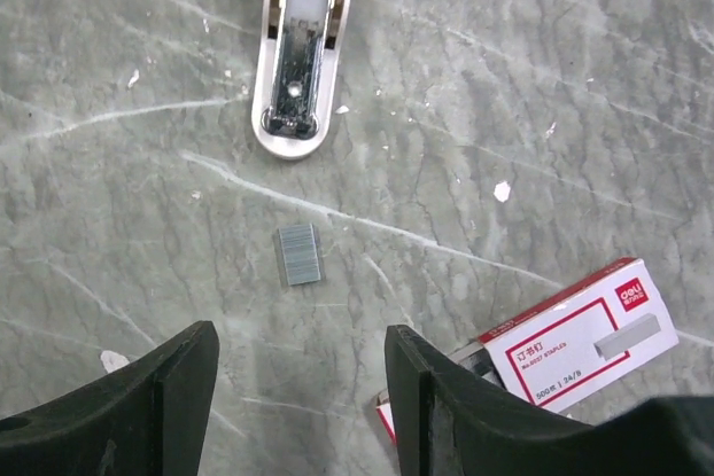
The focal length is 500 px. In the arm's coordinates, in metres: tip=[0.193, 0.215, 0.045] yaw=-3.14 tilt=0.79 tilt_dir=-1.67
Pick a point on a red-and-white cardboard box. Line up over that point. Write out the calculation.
Red-and-white cardboard box: pixel (598, 329)
Where the gripper would land: (293, 313)
Error right in the picture ≈ 0.114 m
Error up in the picture ≈ -0.006 m
Picture right, in the arm's axes = (cos(yaw), sin(yaw)) = (cos(-3.14), sin(-3.14)) = (-1.000, -0.002)
Picture up, in the arm's axes = (-sin(yaw), cos(yaw)) = (0.002, -1.000)
Move = error right · picture right + error up · picture up = 0.114 · (-1.000, -0.002) + (-0.006) · (0.002, -1.000) = (-0.114, 0.006) m
Goal = tip + move = (0.193, 0.215) + (-0.114, 0.006) = (0.079, 0.221) m
Length of the move = √((-0.114)² + 0.006²) = 0.114 m
Lined up to begin with (within 0.02 m)? 0.114 ≥ 0.02, so no
